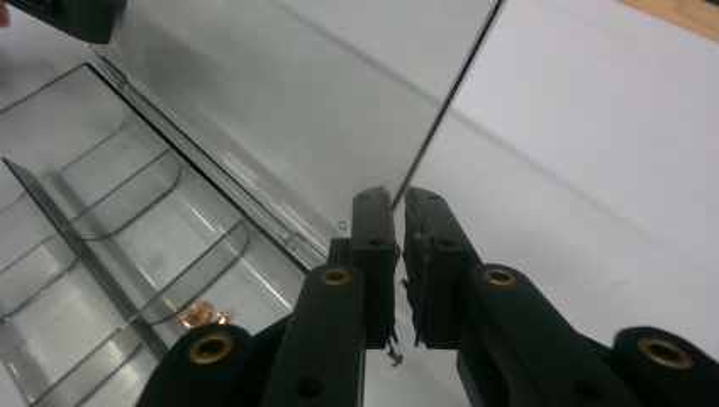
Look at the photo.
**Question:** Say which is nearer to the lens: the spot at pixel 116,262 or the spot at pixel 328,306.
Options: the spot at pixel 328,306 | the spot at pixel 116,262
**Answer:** the spot at pixel 328,306

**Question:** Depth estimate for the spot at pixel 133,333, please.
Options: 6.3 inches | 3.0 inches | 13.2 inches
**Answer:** 6.3 inches

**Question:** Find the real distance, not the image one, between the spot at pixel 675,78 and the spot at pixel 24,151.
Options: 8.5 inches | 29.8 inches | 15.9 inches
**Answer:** 15.9 inches

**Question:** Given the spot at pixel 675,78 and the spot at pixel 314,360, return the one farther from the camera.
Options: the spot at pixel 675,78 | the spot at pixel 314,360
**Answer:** the spot at pixel 675,78

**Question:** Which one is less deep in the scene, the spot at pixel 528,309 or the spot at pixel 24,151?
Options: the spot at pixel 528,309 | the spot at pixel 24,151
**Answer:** the spot at pixel 528,309

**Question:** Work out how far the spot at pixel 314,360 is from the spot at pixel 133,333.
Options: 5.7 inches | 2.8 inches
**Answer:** 5.7 inches

